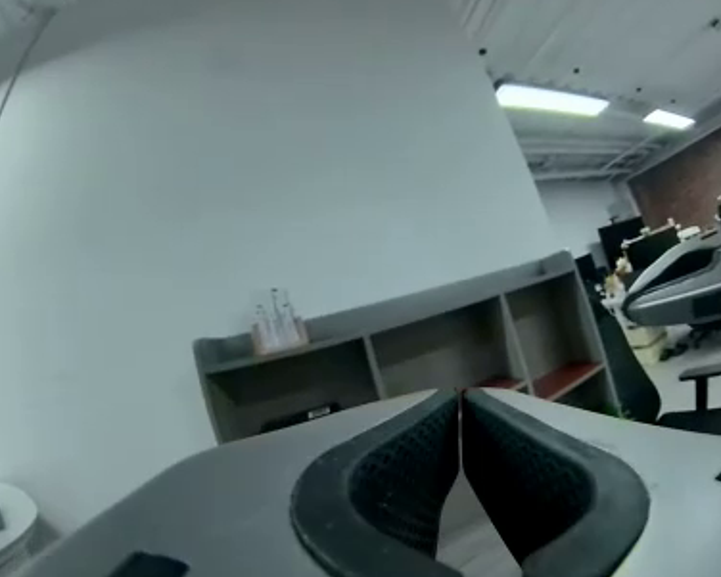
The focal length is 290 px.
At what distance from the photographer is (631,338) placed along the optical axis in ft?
7.191

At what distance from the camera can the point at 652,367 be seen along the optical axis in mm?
1936

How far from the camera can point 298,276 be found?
2.321 ft

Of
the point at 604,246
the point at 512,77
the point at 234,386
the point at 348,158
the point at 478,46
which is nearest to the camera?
the point at 234,386

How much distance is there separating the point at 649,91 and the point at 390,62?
11.238ft

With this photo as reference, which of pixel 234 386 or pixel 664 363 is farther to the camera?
pixel 664 363

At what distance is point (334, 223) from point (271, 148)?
0.277 metres

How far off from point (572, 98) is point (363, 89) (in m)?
1.767

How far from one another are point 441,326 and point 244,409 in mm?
499

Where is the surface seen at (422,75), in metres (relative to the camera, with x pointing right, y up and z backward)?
(0.175, 0.731, -0.824)

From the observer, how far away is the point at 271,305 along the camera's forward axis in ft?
2.110

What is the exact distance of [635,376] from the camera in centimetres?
91.8

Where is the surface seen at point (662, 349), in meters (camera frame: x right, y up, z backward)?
(3.063, -0.804, -1.988)

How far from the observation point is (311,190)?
0.737 meters

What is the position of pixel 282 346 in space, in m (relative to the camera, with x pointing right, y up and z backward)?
(-0.159, -0.117, -0.615)

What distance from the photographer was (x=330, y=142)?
76.0 centimetres

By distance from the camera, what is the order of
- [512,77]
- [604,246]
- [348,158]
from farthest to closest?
[604,246]
[512,77]
[348,158]

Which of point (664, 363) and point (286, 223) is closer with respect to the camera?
point (286, 223)

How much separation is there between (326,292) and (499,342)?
17.29 inches

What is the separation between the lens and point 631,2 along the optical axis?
2.684ft

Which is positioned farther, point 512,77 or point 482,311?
point 512,77

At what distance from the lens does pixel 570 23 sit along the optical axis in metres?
1.146

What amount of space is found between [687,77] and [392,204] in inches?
158.90
